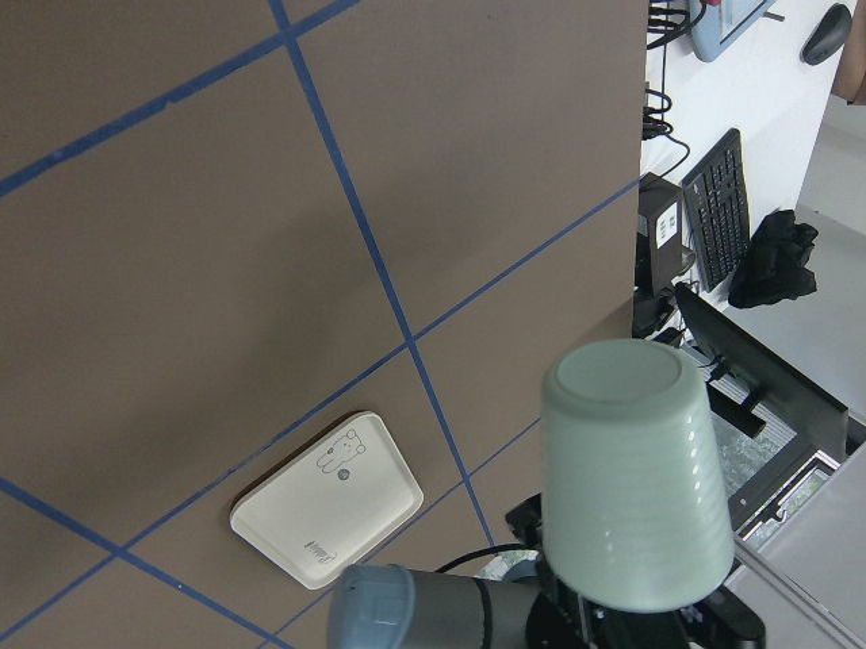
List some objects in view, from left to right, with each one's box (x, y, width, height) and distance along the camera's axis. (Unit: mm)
- white plastic box: [230, 412, 194, 178]; 875 mm
- black box: [635, 173, 48, 122]; 1100 mm
- black computer monitor: [675, 284, 173, 178]; 1043 mm
- black keyboard: [682, 128, 68, 163]; 1255 mm
- black plastic bag: [728, 210, 91, 98]; 1495 mm
- black computer mouse: [801, 4, 51, 61]; 1113 mm

